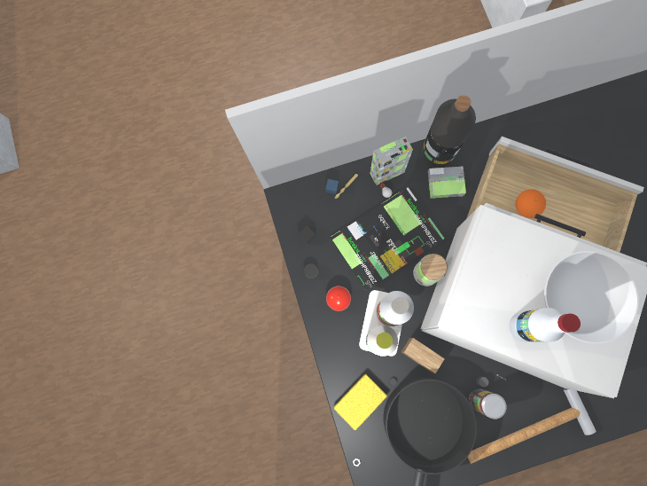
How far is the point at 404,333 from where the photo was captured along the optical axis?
1.337 metres

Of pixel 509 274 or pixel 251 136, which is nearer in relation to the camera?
pixel 509 274

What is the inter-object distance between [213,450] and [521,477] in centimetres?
118.0

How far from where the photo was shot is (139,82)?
2.380 m

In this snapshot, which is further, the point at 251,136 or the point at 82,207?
the point at 82,207

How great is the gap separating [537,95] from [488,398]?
0.919m

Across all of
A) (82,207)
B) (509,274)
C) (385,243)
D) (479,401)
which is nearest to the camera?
(509,274)

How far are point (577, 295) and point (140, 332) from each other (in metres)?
1.682

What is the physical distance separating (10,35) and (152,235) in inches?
46.11

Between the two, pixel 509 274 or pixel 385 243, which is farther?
pixel 385 243

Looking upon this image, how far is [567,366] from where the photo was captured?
1.076m

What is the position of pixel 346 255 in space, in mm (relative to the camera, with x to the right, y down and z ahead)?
(58, 32, 1368)

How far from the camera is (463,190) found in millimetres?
1372

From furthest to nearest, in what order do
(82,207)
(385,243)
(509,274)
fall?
(82,207)
(385,243)
(509,274)

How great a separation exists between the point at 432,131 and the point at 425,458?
773mm

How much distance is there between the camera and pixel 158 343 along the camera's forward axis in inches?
85.45

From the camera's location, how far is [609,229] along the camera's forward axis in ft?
4.424

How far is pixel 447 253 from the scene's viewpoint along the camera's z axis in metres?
1.370

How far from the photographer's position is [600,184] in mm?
1298

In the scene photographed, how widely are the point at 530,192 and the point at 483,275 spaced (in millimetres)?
334

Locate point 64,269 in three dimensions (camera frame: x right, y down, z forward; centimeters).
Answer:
(-107.7, 10.8, 224.0)

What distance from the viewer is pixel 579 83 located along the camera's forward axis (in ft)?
5.230

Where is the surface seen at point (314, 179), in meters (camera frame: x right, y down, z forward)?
(-0.024, -0.168, 1.418)
